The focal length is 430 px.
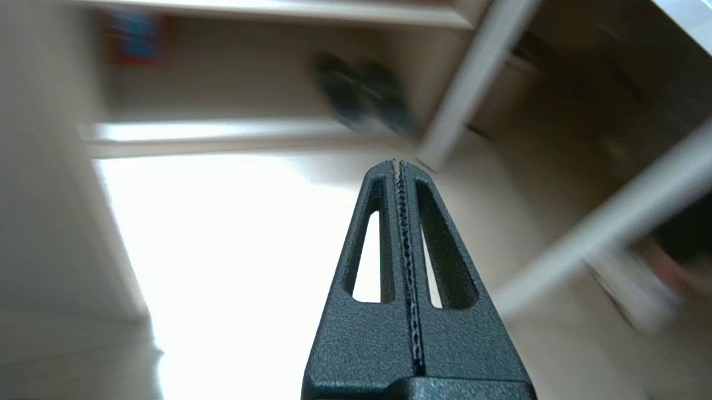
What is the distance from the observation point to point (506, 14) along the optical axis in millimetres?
868

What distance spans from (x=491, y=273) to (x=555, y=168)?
47.0cm

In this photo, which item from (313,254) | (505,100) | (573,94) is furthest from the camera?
(573,94)

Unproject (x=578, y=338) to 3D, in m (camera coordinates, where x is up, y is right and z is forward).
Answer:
(-0.340, 0.541, 1.042)

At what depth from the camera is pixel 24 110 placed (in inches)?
15.39

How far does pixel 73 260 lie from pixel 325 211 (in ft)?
1.863

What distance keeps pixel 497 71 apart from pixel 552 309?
0.659 meters

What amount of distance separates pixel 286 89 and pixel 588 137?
1032 mm

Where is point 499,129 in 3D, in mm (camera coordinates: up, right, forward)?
(227, 463, 1379)

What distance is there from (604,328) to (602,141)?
0.690 m

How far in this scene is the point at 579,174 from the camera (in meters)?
1.358

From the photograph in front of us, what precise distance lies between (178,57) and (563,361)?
1.244 meters

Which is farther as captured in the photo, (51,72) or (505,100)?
(505,100)

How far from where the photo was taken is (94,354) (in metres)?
0.790

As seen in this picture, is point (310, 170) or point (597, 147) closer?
point (310, 170)

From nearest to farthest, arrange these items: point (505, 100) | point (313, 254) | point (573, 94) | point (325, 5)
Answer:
1. point (325, 5)
2. point (313, 254)
3. point (505, 100)
4. point (573, 94)

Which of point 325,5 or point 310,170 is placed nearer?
point 325,5

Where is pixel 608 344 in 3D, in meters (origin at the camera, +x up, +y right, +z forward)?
(-0.356, 0.622, 1.051)

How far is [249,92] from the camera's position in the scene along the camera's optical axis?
3.757 ft

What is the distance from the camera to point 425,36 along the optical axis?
111.8 cm

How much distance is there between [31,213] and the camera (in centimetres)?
53.1

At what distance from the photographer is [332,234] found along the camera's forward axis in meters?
1.055

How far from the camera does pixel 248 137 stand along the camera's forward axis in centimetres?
109.6
